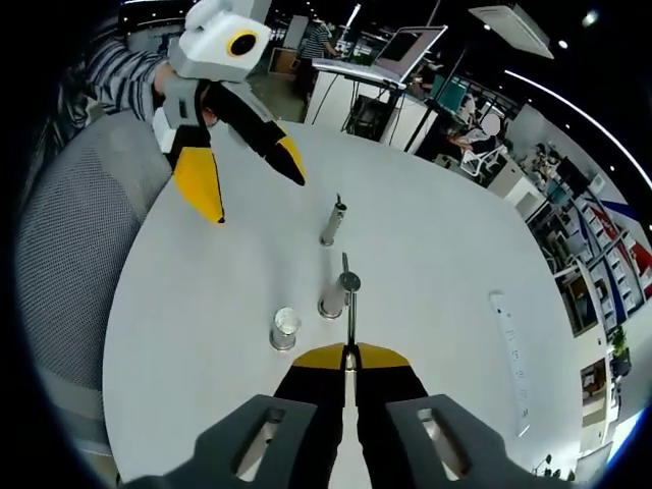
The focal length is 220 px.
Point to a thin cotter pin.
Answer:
(348, 300)

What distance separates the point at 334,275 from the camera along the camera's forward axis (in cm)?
25.3

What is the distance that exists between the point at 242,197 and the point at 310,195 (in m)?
0.102

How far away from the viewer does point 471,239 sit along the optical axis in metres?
0.406

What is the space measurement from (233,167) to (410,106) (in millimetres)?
1877

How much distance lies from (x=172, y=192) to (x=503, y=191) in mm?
3459

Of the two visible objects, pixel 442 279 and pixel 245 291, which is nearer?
pixel 245 291

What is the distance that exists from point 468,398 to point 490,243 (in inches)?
14.85

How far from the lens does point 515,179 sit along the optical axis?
7.072 ft

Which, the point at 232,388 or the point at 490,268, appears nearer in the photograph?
the point at 232,388

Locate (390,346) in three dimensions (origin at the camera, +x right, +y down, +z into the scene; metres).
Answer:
(0.057, 0.109, 0.219)

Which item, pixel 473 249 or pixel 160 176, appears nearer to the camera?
pixel 160 176

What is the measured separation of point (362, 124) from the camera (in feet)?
7.332

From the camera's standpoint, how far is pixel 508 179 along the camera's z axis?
227.4cm

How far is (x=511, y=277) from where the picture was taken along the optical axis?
0.392m

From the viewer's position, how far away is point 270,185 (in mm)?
308

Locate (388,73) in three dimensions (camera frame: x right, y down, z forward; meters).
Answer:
(0.151, -0.538, 0.484)

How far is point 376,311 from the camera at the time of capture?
241mm
